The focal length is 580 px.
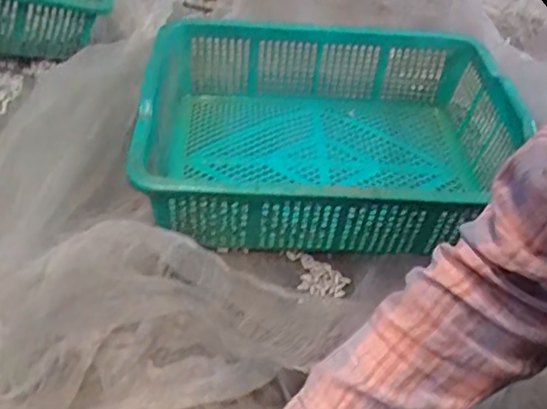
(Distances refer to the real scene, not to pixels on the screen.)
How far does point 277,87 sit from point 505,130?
34.6cm

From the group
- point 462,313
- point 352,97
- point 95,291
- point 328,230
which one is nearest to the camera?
point 462,313

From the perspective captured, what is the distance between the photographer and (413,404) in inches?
14.07

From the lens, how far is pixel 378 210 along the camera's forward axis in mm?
647

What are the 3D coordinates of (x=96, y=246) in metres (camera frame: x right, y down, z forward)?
(-0.169, 0.040, 0.555)

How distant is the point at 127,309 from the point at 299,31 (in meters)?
0.535

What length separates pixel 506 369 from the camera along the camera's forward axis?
357mm

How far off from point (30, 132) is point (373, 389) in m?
0.628

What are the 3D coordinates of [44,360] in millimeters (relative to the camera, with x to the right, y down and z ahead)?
(-204, 139, 516)

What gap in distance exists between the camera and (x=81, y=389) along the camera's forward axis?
0.526 meters

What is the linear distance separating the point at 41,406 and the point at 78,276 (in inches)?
4.76

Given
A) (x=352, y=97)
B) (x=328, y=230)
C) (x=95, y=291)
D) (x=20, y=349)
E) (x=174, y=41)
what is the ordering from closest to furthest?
(x=20, y=349), (x=95, y=291), (x=328, y=230), (x=174, y=41), (x=352, y=97)

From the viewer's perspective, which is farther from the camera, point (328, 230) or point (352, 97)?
point (352, 97)

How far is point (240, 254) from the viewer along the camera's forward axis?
70.7 cm

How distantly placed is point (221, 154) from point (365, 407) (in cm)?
53.4

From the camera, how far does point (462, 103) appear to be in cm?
92.2

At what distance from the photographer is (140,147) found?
0.657 m

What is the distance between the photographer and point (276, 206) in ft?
2.098

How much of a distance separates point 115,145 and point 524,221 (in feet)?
1.955

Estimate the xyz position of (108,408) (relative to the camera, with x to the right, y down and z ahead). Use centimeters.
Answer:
(-15.1, 18.7, 53.1)

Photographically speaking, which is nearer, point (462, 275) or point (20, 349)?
point (462, 275)

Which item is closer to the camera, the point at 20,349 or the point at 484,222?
the point at 484,222

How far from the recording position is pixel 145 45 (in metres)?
0.993
